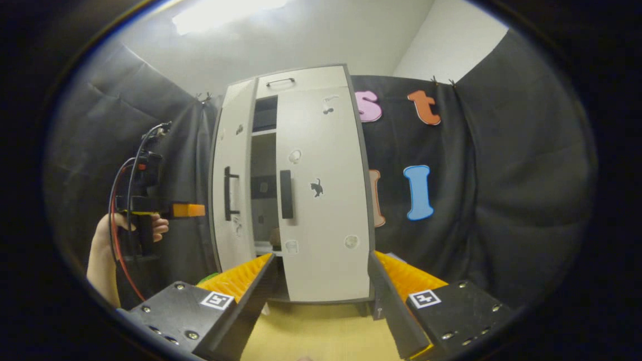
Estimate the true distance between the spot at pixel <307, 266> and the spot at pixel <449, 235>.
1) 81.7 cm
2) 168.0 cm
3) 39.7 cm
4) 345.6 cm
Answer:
1
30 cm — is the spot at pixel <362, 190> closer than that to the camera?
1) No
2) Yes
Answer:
1
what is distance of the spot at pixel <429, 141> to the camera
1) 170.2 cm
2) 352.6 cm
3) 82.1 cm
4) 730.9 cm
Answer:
3
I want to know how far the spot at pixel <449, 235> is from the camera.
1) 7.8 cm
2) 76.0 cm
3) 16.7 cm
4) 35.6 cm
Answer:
2
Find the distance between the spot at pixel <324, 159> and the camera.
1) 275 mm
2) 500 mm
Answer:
2
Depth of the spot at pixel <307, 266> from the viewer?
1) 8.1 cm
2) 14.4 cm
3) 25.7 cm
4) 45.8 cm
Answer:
4
